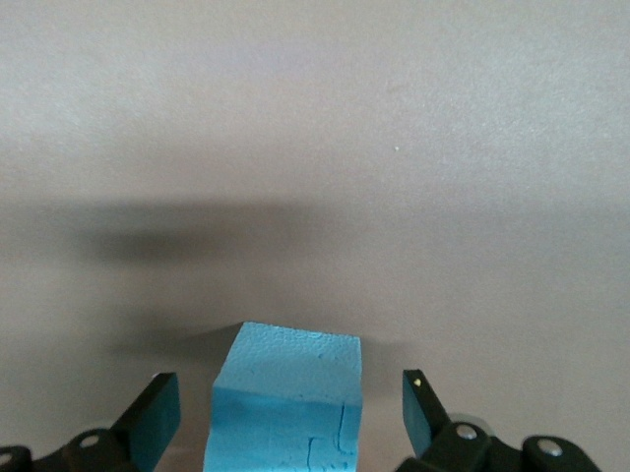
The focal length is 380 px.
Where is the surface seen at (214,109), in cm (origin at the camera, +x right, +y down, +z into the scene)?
(-4.8, -5.9, 17.5)

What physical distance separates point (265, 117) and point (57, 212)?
0.374ft

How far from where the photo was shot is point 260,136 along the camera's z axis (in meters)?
0.176

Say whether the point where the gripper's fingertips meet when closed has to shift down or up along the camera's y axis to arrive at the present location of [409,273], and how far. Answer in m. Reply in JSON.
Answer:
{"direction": "up", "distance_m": 0.042}

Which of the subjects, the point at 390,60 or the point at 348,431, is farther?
the point at 390,60

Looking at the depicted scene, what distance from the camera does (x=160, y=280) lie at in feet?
0.624

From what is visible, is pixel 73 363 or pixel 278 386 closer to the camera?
pixel 278 386

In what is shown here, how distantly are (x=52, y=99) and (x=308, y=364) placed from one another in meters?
0.170

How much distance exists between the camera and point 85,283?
0.192m

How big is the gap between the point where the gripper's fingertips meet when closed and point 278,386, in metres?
0.022

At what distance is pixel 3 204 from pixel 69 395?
106mm

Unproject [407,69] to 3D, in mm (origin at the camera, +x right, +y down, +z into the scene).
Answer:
(40, -75, 168)

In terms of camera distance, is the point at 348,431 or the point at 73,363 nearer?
the point at 348,431

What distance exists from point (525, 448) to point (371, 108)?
0.454ft

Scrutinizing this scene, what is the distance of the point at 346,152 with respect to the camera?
0.576ft

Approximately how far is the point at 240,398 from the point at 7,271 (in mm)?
148

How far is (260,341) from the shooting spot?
17.4 centimetres

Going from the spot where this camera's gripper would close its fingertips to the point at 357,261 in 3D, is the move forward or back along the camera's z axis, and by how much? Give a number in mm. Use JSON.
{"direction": "forward", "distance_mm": 20}

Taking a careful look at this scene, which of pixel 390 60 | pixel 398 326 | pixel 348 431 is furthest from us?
pixel 398 326

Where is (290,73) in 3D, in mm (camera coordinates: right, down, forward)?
(-12, -74, 171)

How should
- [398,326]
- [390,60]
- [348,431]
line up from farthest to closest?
[398,326], [390,60], [348,431]

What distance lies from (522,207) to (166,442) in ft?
0.586

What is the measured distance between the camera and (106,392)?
202 millimetres

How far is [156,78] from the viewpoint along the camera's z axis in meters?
0.174

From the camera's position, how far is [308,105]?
0.173 metres

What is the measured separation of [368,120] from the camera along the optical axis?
0.173 metres

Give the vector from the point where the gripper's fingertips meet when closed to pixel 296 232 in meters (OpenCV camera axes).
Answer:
(0.001, -0.062, 0.019)
